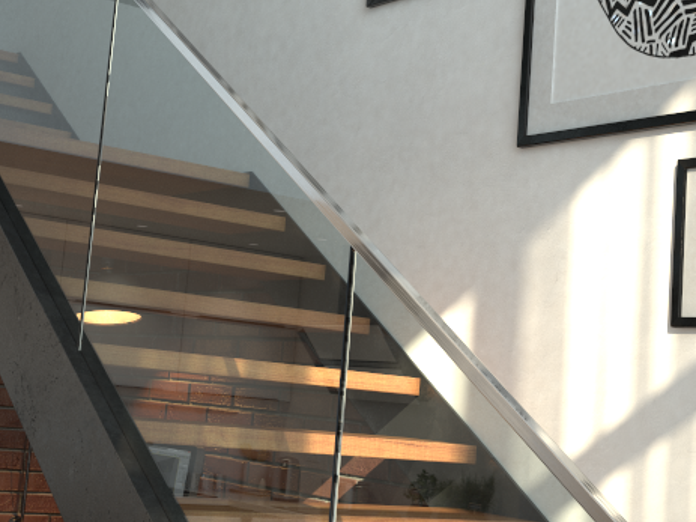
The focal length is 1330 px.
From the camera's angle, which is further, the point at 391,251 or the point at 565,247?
the point at 391,251

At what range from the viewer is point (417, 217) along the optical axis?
4.08 meters

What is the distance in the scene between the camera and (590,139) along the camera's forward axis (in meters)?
3.57

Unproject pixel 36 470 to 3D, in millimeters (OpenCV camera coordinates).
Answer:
(-1263, 848, 5383)

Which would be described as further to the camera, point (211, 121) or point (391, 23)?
point (391, 23)

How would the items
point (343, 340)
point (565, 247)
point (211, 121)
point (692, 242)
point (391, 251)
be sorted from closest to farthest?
point (343, 340), point (211, 121), point (692, 242), point (565, 247), point (391, 251)

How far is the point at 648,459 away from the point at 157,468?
3.97 ft

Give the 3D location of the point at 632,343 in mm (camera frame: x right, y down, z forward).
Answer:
(699, 202, 3380)

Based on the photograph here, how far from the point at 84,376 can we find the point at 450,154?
1.40 meters

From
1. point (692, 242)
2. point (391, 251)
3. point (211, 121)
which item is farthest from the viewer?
point (391, 251)

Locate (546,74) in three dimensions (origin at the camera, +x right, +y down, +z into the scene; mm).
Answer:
(545, -515, 3702)

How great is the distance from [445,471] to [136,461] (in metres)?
0.99

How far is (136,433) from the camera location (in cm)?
294

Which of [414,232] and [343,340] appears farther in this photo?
[414,232]

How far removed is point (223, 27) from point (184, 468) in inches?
107

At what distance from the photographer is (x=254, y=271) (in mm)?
2655

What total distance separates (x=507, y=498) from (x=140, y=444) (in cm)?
112

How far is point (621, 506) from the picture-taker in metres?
3.35

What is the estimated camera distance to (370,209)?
4266mm

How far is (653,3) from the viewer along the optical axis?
3435 mm

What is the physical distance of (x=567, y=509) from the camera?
6.39ft

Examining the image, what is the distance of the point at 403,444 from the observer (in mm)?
2242

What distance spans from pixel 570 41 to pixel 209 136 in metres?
1.24
